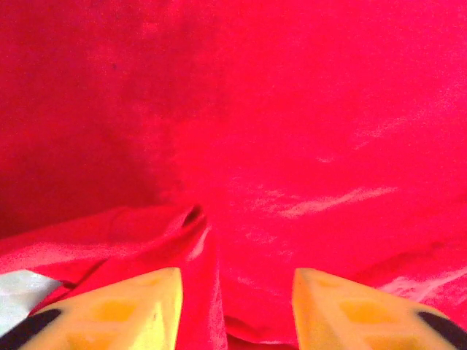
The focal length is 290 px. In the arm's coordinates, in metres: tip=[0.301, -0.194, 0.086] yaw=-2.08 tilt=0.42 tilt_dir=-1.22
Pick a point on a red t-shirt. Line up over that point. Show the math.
Red t-shirt: pixel (197, 232)
Where the gripper would land: (203, 206)
Gap right in the image ≈ -0.004 m
Gap up in the image ≈ -0.013 m
Image right, in the arm's axes = (cos(yaw), sin(yaw)) = (cos(-2.08), sin(-2.08)) = (-0.487, -0.873)
Image up, in the arm's axes = (-sin(yaw), cos(yaw)) = (0.873, -0.487)
Move = gap right × image right + gap up × image up = -0.004 × (-0.487, -0.873) + (-0.013) × (0.873, -0.487) = (-0.009, 0.010) m
Target = tip + move = (0.301, -0.194) + (-0.009, 0.010) = (0.292, -0.184) m
Distance to move = √((-0.009)² + 0.010²) = 0.013 m
Lined up to begin with (within 0.02 m)? 0.013 < 0.02, so yes
